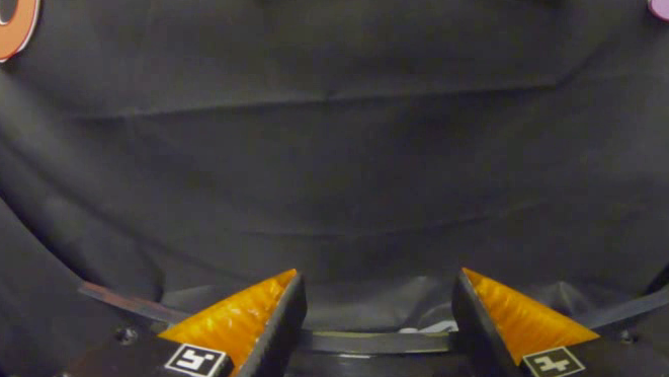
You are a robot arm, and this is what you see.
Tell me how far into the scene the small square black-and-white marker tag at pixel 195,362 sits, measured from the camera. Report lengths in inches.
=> 3.0
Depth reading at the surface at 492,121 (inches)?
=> 15.3
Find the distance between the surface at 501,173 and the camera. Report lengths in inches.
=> 18.4
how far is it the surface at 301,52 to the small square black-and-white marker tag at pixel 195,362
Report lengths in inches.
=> 13.4
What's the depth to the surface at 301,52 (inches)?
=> 12.9
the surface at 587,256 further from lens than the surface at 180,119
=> Yes.
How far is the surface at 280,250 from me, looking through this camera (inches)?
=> 25.7
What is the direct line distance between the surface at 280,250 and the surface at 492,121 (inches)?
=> 19.0
